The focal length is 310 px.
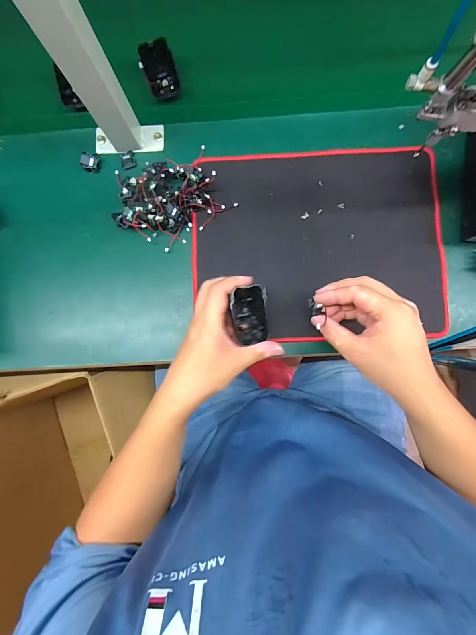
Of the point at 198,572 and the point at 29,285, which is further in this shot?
the point at 29,285

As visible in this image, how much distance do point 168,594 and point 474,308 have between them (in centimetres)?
46.2

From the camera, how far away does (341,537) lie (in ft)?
0.76

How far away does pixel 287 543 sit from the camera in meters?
0.23

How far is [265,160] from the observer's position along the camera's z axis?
430 millimetres

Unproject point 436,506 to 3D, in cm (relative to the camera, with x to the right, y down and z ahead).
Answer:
(17.4, 16.6, 26.8)

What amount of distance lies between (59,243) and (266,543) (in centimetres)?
44.3

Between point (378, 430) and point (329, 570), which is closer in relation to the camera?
point (329, 570)

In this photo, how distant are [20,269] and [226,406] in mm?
387

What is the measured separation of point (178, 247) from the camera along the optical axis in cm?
43.4

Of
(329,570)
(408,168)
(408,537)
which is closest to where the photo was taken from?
(329,570)

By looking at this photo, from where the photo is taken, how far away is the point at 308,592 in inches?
7.73

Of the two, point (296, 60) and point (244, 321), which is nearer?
point (244, 321)

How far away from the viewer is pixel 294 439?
401mm

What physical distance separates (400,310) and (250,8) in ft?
1.62

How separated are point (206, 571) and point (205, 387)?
16.2 centimetres

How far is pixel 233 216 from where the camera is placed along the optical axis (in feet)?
1.43

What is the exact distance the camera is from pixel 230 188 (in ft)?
1.42

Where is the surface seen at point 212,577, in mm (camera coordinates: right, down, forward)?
(-18, 186, 219)

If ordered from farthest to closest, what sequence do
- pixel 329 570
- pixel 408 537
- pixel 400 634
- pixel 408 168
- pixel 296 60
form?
pixel 296 60, pixel 408 168, pixel 408 537, pixel 329 570, pixel 400 634

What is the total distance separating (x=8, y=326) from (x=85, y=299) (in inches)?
4.56

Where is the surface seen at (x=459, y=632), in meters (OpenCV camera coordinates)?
(0.123, 0.175, 0.170)

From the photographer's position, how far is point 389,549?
22.1 centimetres
